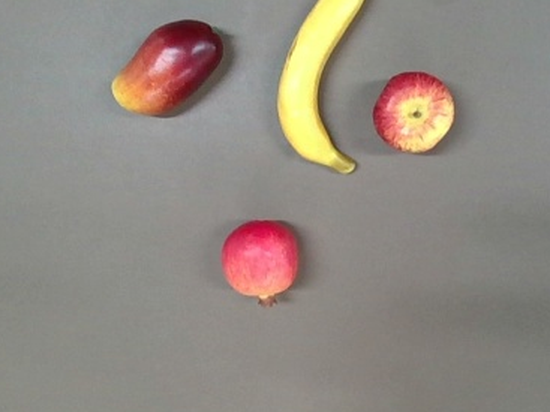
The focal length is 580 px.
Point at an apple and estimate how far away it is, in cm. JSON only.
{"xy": [415, 102], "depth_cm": 51.8}
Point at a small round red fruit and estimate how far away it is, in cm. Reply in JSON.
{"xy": [258, 253], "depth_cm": 56.4}
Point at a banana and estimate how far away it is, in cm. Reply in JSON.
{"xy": [334, 9], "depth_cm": 53.8}
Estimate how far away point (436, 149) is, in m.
0.584
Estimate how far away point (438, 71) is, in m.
0.571
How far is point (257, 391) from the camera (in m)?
0.661
